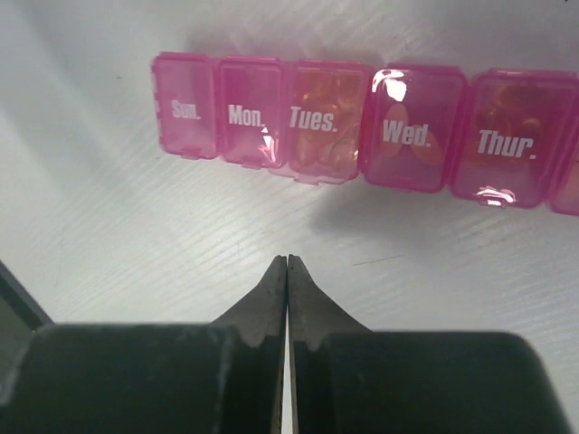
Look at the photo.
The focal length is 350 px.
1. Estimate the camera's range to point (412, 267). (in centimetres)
Roughly 16 cm from the viewpoint.
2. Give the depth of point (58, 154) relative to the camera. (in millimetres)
206 mm, roughly.
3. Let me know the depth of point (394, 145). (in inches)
Maybe 5 in.
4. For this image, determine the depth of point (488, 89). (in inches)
4 in, roughly.
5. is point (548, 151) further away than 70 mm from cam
yes
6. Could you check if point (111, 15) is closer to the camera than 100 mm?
no
